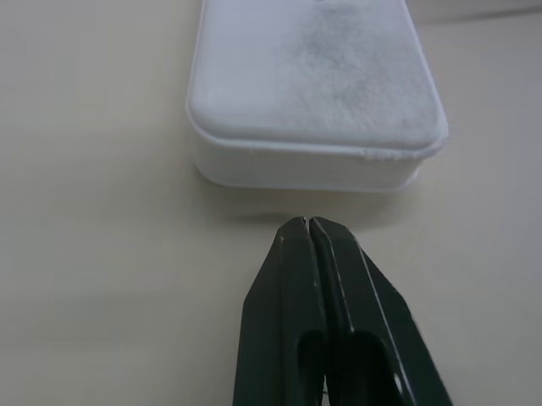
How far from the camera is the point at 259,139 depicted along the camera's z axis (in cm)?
9.2

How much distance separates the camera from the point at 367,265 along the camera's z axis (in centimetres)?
6.7

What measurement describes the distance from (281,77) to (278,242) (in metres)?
0.05

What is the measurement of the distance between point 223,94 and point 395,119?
0.160 feet

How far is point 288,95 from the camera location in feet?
0.31

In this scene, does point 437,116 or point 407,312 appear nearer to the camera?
point 407,312

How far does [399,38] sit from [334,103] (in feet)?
0.13

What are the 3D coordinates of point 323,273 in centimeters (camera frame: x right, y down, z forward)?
(1.0, 1.4, 6.7)

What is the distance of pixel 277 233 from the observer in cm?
7.8

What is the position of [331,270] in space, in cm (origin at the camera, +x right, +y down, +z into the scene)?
(1.2, 1.3, 6.5)

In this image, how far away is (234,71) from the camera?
0.323ft

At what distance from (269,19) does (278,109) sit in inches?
1.57

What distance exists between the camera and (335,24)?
0.11 meters

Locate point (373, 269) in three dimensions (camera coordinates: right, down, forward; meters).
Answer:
(0.021, 0.013, 0.067)

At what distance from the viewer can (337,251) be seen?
6.9cm

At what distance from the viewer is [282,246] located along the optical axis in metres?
0.07

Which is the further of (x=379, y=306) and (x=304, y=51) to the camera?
(x=304, y=51)

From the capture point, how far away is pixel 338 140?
9.0 cm

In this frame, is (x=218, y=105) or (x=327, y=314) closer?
(x=327, y=314)
